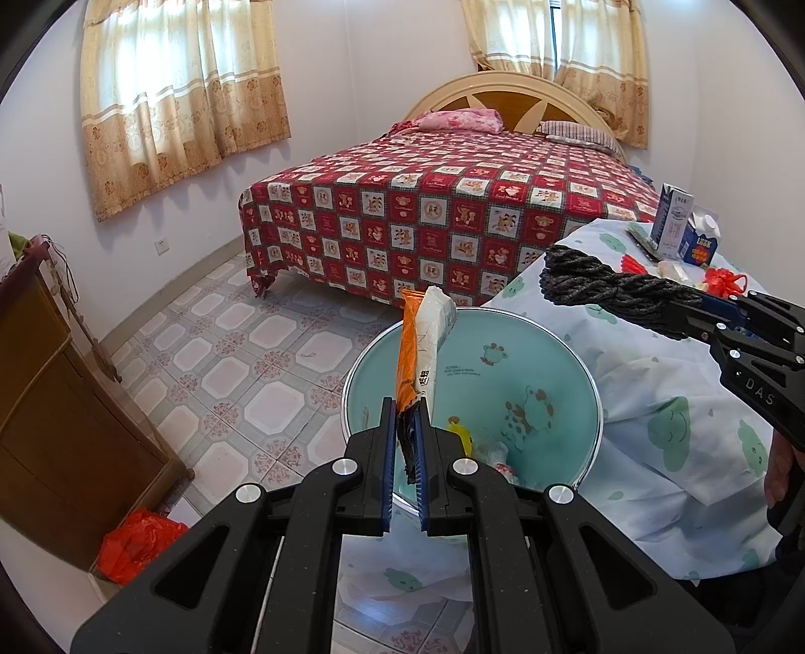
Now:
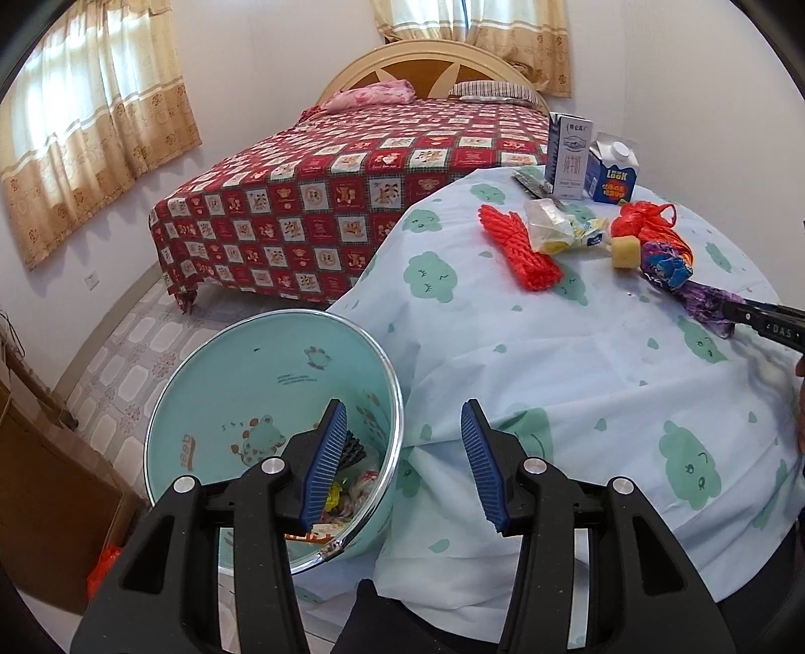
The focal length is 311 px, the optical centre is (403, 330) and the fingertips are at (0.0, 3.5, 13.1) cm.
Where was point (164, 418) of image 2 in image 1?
[359, 388]
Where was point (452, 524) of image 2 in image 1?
[619, 482]
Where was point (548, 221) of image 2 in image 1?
[678, 278]
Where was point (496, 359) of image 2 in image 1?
[654, 366]
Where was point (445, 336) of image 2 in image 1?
[620, 347]
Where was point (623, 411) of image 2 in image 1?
[720, 408]
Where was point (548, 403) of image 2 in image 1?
[686, 395]
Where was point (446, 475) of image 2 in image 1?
[615, 446]
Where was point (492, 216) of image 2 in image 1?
[634, 265]
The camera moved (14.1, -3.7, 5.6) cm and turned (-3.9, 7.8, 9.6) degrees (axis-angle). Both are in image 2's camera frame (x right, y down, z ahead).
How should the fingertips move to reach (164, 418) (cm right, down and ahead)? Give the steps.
Match in image 1: (359, 388)
Lens distortion: too large to triangulate
Depth by eye ≈ 20.4 cm
Right of the camera ≈ -20.9 cm
Down from the camera ≈ 7.7 cm
From the fingertips = (right, down, depth) − fingertips = (-20.9, 7.7, 20.4) − (0.0, 3.5, 13.1) = (-20.9, 4.2, 7.3) cm
If I closed now, would that point be between the fingertips? no
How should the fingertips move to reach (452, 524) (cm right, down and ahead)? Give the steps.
Match in image 1: (619, 482)
Lens distortion: too large to triangulate
Depth by eye ≈ 16.2 cm
Right of the camera ≈ 3.0 cm
Down from the camera ≈ 11.9 cm
From the fingertips = (right, down, depth) − fingertips = (3.0, 11.9, 16.2) − (0.0, 3.5, 13.1) = (3.0, 8.4, 3.1) cm
If I closed now, would that point be between the fingertips? no
